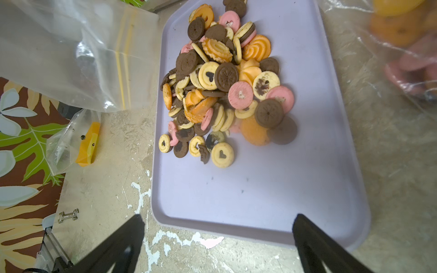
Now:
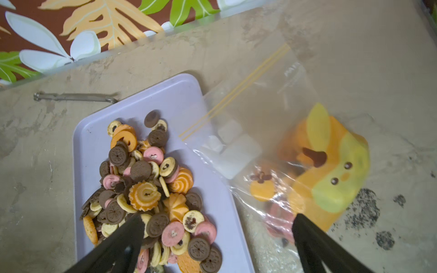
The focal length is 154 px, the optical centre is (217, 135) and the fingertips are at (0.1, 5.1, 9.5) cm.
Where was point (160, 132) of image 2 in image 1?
[238, 1]
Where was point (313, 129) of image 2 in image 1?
out of view
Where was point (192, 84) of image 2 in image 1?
out of view
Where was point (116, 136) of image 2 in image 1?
[196, 15]
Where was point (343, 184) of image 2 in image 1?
out of view
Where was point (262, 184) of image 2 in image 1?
out of view
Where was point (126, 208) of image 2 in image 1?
[199, 51]
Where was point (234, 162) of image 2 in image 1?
out of view
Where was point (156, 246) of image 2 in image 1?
[220, 109]
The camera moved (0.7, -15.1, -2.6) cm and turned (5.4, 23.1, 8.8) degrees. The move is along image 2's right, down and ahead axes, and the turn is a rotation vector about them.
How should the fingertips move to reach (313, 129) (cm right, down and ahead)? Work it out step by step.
Same point in image 1: out of view, so can't triangulate
Depth ≈ 16.9 cm
Right of the camera = (x - centre x) · depth / focal length = (313 - 217) · 16.9 / 154 = 10.5 cm
Down from the camera = (y - centre y) · depth / focal length = (129 - 135) · 16.9 / 154 = -0.7 cm
Offset = (right, down, depth) - fingertips = (10.5, -0.7, 16.9) - (0.1, 5.1, 9.5) = (10.4, -5.8, 7.4) cm
Between the fingers? no
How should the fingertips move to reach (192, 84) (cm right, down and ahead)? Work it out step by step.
Same point in image 1: out of view, so can't triangulate
Depth ≈ 27.5 cm
Right of the camera ≈ -4.5 cm
Down from the camera ≈ -8.6 cm
Offset = (right, down, depth) - fingertips = (-4.5, -8.6, 27.5) - (0.1, 5.1, 9.5) = (-4.6, -13.7, 18.0) cm
Between the fingers? no
